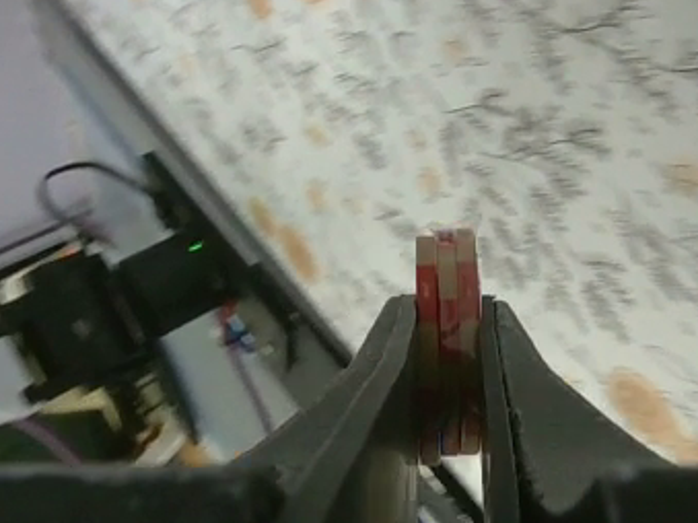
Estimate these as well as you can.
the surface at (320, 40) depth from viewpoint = 350 mm
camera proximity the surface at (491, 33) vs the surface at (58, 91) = the surface at (491, 33)
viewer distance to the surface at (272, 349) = 595 mm
